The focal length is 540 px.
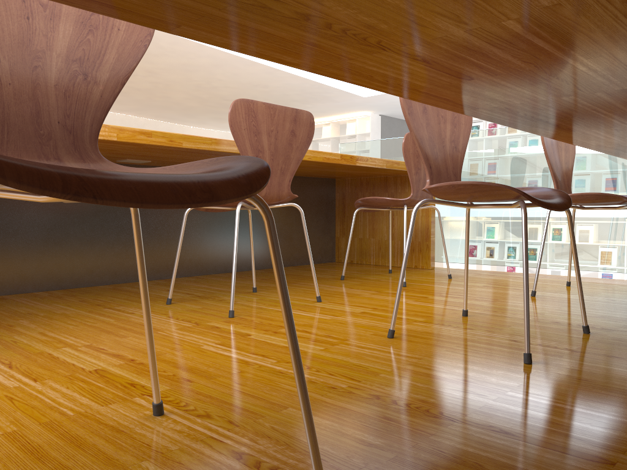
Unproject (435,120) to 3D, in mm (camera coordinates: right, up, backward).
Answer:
(345, 326, -1540)

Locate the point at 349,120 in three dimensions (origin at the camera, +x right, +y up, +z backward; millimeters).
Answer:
(760, 2383, -11329)

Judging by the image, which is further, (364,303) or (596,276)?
(596,276)

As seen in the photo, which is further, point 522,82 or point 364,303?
point 364,303

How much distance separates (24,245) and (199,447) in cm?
179

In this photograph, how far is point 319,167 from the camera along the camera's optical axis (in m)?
2.75

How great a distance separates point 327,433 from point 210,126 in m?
12.3

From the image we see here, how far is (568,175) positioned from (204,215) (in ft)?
5.75

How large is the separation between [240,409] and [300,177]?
2.55 meters

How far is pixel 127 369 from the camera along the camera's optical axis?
3.73 ft

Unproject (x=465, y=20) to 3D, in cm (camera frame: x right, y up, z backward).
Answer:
(18, 26, -65)

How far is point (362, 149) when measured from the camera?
357cm

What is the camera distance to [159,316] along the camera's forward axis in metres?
1.73

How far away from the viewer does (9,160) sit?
412 mm

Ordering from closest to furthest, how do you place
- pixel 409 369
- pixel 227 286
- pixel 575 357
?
pixel 409 369 < pixel 575 357 < pixel 227 286

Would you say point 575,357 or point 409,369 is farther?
point 575,357

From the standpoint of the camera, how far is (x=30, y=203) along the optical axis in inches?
87.7

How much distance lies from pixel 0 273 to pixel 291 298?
1.16 meters

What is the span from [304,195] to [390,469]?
2.77 m

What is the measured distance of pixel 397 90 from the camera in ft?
3.33

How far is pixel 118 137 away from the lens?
1.73m

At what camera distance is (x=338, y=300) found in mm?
2047

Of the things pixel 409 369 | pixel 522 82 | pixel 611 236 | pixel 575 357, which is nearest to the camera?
pixel 522 82
